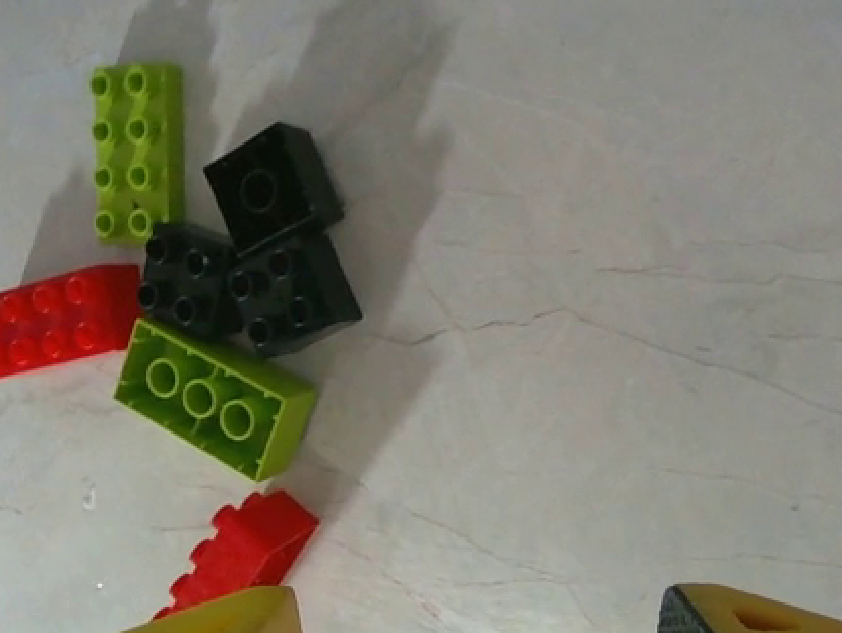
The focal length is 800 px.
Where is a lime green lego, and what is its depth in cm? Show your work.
Location: (137, 131)
Endpoints: (135, 66), (140, 247)
Size in the image = sqrt((140 - 135)**2 + (247 - 66)**2) = 181 px
Actual size ~ 6.3 cm
Depth = focal length * actual size / size in the image = 800 * 6.3 / 181 = 27.8 cm
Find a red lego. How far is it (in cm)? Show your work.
Location: (68, 316)
Endpoints: (51, 280), (70, 361)
Size in the image = sqrt((70 - 51)**2 + (361 - 280)**2) = 83 px
Actual size ~ 3.0 cm
Depth = focal length * actual size / size in the image = 800 * 3.0 / 83 = 28.9 cm
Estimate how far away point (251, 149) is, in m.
0.251
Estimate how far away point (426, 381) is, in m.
0.262
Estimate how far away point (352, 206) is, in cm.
26.6
